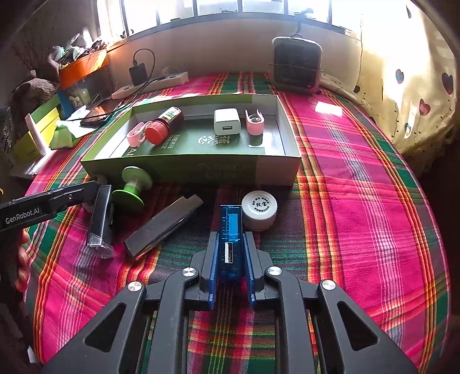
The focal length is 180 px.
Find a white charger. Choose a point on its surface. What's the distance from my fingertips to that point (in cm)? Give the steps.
Where the fingertips would meet: pixel (230, 241), depth ≈ 12.9 cm
White charger: pixel (226, 122), depth ≈ 20.3 cm
Forward = object depth − fingertip depth = 20.3 − 12.9 = 7.4 cm
Right of the fingertips ≈ -0.3 cm
Down from the fingertips ≈ -12.2 cm
Straight-line distance = √(forward² + right² + down²) = √(7.4² + (-0.3)² + (-12.2)²) = 14.3 cm
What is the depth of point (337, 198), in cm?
14.6
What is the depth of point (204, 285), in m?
0.072
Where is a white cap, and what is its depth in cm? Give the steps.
Location: (259, 211)
Edges: (257, 190), (262, 231)
Apparent span = √((262 − 257)² + (231 − 190)²) = 41 px
Actual span ≈ 3.1 cm
Distance = focal length × actual span / apparent span = 180 × 3.1 / 41 = 13.6 cm
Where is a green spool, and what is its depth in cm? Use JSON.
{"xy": [132, 187], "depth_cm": 14.1}
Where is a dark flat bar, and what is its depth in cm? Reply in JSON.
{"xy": [161, 227], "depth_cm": 12.9}
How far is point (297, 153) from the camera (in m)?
0.142
